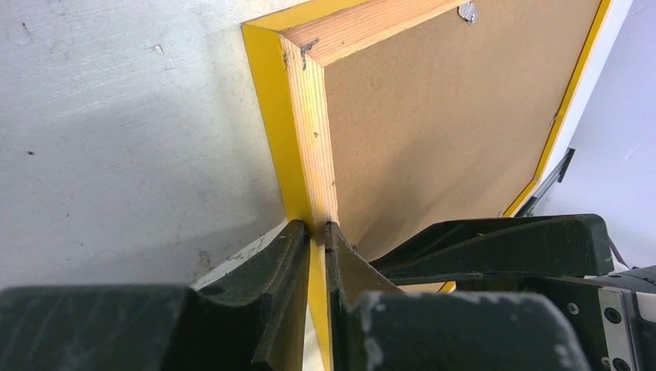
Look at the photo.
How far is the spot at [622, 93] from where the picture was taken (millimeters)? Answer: 643 mm
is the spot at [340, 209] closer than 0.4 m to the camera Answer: yes
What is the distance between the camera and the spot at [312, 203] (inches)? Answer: 5.3 in
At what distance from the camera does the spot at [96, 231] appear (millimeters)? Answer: 97 mm
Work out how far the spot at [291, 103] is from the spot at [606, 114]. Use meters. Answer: 0.828 m
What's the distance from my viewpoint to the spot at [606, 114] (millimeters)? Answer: 678 mm
